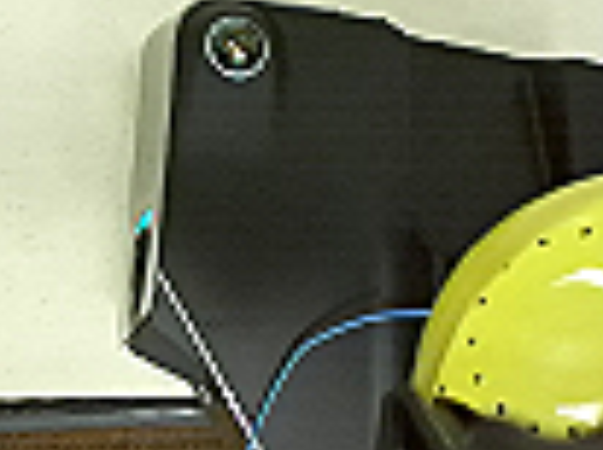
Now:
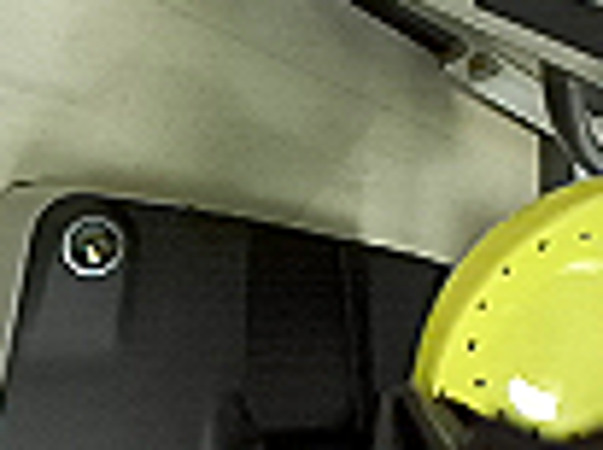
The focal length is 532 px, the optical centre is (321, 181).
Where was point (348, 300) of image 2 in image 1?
[535, 126]
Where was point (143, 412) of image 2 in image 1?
[304, 218]
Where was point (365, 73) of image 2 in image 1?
out of view
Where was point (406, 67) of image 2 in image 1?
out of view
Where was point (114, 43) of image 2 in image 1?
out of view
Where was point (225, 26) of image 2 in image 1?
out of view
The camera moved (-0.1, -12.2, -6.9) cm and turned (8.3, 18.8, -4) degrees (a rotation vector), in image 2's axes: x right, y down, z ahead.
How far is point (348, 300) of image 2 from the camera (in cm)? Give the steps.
Match in image 1: (535, 126)
Lens distortion: small
Corrected for the turn = (535, 126) rotated by (-8.3, -18.8, 4) degrees = (350, 213)
Disparity in y = 213 - 300 = -87 px
Pixels from centre = 213 - 181 = 32 px
Depth = (focal length × move down - pixels from centre × move ahead) / disparity = (532 × (-12.2) - 32 × (-6.9)) / (-87) = (-6490.4 - (-220.8)) / (-87) = -6269.6 / (-87) = 72.1 cm
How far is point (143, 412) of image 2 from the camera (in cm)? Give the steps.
Match in image 1: (304, 218)
Lens distortion: small
Corrected for the turn = (304, 218) rotated by (-8.3, -18.8, 4) degrees = (112, 295)
Disparity in y = 295 - 412 = -117 px
Pixels from centre = 295 - 181 = 114 px
Depth = (focal length × move down - pixels from centre × move ahead) / disparity = (532 × (-12.2) - 114 × (-6.9)) / (-117) = (-6490.4 - (-786.6)) / (-117) = -5703.8 / (-117) = 48.8 cm
